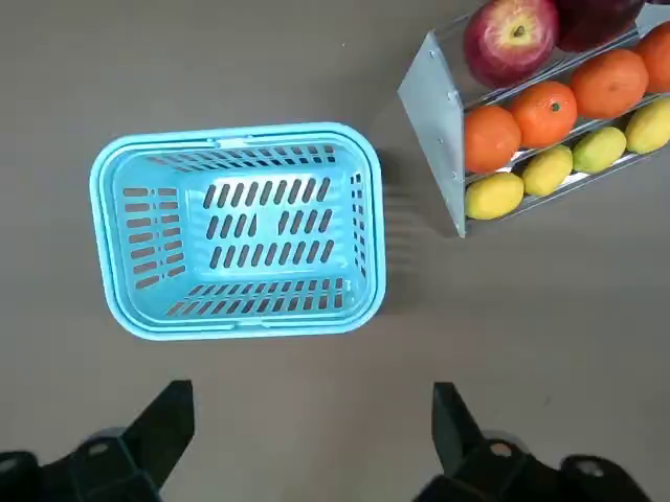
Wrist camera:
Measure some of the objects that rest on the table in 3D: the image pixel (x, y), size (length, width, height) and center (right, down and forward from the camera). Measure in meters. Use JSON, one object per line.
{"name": "blue plastic basket", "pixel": [264, 231], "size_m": [0.317, 0.228, 0.180], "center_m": [-0.106, -0.029, 0.537]}

